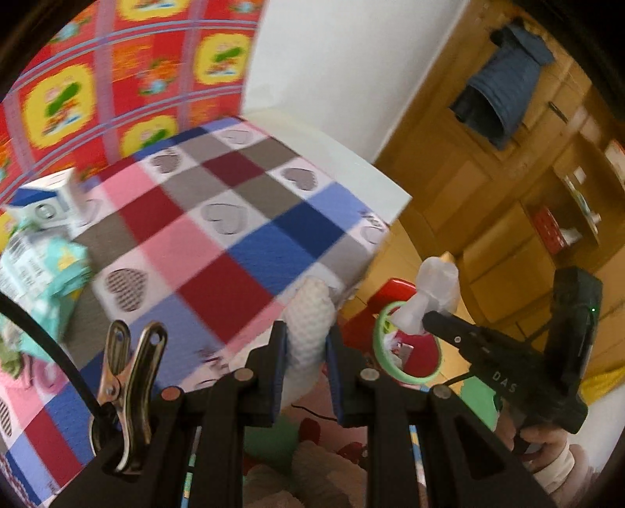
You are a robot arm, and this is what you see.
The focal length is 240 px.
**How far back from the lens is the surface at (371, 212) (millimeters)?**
369 mm, roughly.

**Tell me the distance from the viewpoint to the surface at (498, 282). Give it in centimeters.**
Its depth is about 116.5 cm.

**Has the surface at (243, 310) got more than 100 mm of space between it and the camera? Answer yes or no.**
Yes.

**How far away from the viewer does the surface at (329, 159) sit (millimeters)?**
Maybe 423 mm.

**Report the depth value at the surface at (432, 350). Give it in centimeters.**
Around 63.3 cm.

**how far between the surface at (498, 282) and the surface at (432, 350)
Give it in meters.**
That's roughly 1.033 m.

